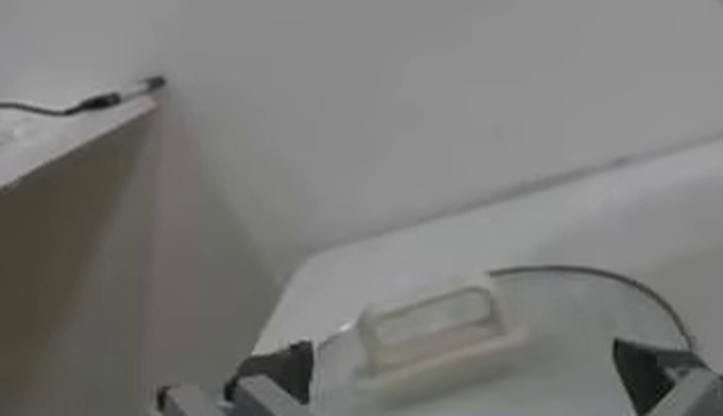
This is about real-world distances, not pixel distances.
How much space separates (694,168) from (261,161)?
1.358ft

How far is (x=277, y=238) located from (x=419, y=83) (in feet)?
0.733

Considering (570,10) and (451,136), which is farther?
(451,136)

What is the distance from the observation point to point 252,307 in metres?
0.831

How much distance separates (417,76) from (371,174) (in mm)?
110

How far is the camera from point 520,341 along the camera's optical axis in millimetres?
434

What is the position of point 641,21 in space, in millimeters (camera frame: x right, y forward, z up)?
(255, 658, 169)

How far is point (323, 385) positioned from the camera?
1.678 ft

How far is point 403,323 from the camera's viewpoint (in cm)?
46.1

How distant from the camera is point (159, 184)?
79.8 centimetres

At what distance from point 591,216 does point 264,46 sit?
34.6 cm

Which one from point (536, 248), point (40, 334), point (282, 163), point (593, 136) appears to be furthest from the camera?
point (40, 334)

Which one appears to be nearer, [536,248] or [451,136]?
[536,248]

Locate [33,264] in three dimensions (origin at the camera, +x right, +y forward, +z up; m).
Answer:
(-0.355, 0.852, -0.060)

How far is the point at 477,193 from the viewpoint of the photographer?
2.442 feet

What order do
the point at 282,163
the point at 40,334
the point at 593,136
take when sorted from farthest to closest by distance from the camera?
the point at 40,334 > the point at 282,163 > the point at 593,136

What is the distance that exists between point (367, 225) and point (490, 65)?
20.6cm

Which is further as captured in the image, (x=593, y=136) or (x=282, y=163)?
(x=282, y=163)

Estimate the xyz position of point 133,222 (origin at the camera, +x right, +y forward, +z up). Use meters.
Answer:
(-0.237, 0.815, -0.015)

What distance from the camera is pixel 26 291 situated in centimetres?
86.5

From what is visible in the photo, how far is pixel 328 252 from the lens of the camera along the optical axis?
2.542ft

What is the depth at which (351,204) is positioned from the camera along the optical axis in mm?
772

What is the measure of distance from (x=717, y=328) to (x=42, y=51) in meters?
0.666
